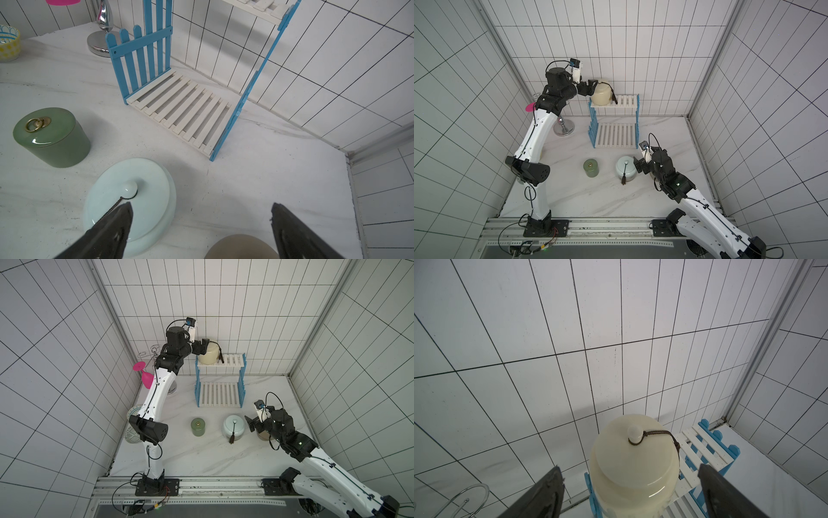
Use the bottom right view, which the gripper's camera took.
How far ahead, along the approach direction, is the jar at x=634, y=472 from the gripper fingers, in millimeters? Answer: 41 millimeters
